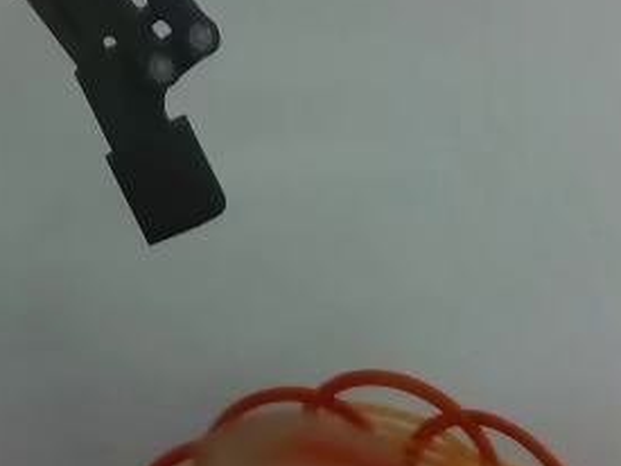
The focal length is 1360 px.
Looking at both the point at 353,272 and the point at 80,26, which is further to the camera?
the point at 353,272

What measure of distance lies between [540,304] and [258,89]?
9.9cm

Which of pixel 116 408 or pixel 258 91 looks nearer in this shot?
pixel 116 408

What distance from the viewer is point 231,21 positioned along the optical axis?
403 millimetres

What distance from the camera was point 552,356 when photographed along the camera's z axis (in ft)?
1.19

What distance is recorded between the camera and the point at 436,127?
39.5 cm

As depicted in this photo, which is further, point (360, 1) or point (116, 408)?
point (360, 1)

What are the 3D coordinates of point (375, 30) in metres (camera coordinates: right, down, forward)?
(0.019, -0.060, 0.410)

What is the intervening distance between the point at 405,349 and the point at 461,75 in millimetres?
94

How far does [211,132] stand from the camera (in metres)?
0.38

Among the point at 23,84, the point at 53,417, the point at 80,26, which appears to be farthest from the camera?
the point at 23,84

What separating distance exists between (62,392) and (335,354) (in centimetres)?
7.0

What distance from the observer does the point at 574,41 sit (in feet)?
1.38

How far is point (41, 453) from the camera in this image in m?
0.32

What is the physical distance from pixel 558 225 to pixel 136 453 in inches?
5.32

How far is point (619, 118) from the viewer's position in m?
0.41

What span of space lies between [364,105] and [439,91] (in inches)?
0.91

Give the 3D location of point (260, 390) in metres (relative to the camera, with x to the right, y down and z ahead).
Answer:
(-0.012, 0.039, 0.341)

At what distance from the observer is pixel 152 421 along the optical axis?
33.1 cm

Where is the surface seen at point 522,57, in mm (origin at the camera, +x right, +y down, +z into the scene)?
(63, -52, 414)

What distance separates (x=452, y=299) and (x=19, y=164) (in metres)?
0.12

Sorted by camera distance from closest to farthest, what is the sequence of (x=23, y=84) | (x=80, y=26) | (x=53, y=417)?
1. (x=80, y=26)
2. (x=53, y=417)
3. (x=23, y=84)

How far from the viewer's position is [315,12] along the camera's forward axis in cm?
41.0
